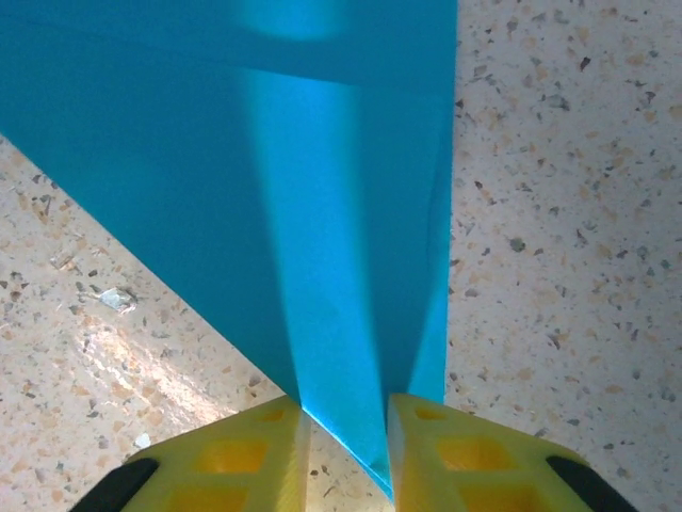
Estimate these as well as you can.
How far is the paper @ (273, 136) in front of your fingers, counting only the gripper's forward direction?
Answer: about 0.033 m
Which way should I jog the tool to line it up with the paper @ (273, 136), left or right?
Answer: left
